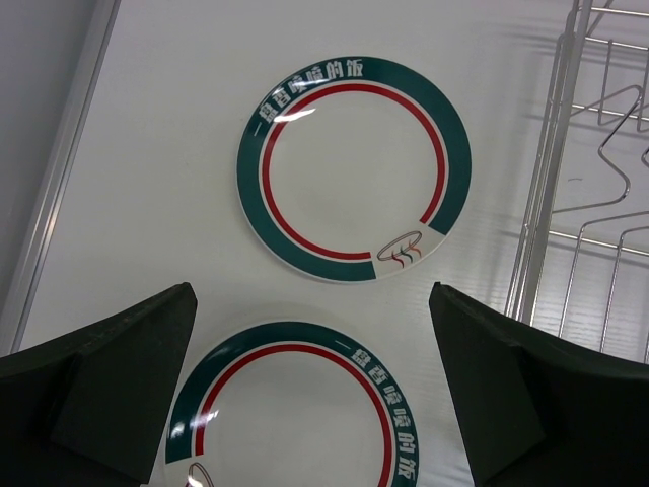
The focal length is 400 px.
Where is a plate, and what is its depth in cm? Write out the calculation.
Location: (355, 157)
Edges: (237, 169), (470, 169)
Apparent span = 470 - 237 = 233 px
Physical span: about 20.2 cm
Depth = focal length * physical span / apparent span = 400 * 20.2 / 233 = 34.7 cm
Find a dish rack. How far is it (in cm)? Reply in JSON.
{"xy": [580, 276], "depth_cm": 31.9}
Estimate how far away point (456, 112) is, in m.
0.344
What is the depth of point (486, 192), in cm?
33.8
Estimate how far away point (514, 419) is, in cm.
8.3
